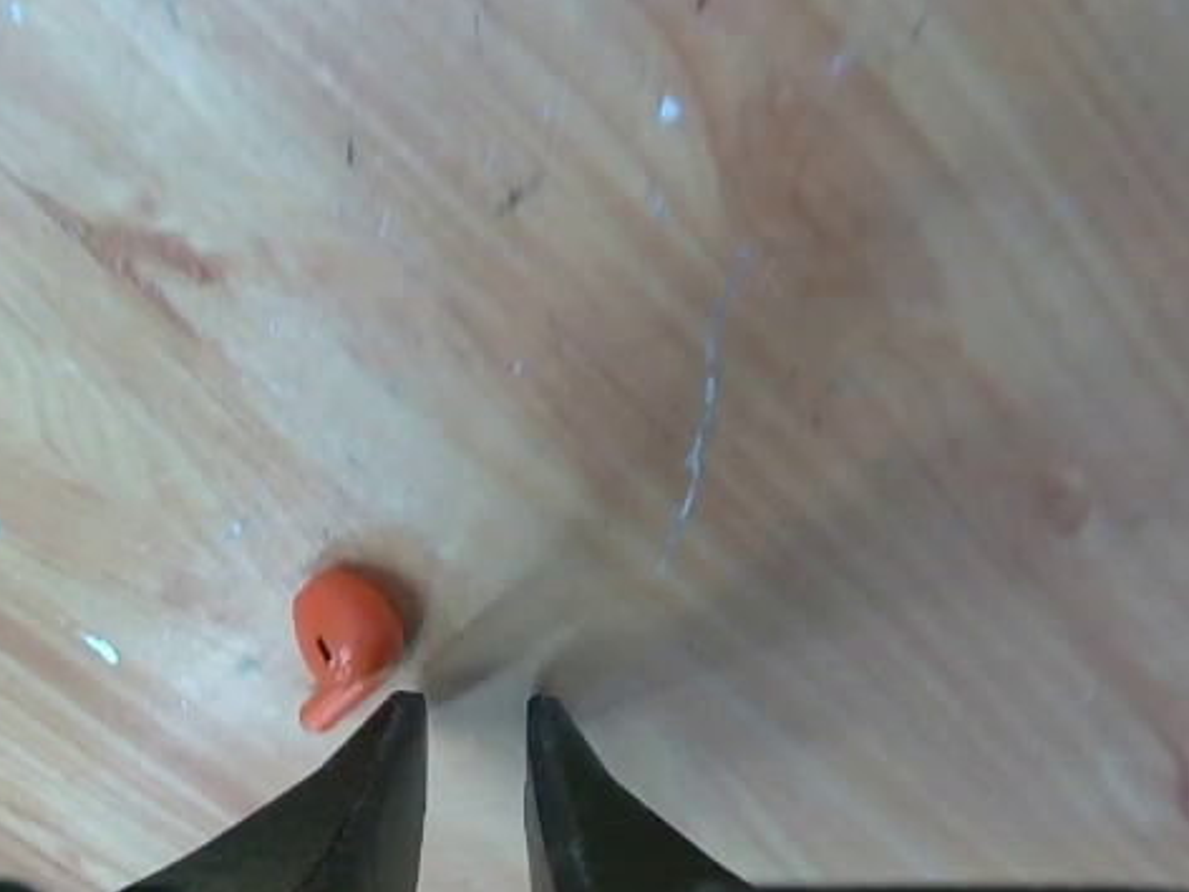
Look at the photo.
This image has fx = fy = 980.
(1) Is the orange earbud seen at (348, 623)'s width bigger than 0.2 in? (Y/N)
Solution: Y.
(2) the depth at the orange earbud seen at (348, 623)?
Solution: 13.9 cm.
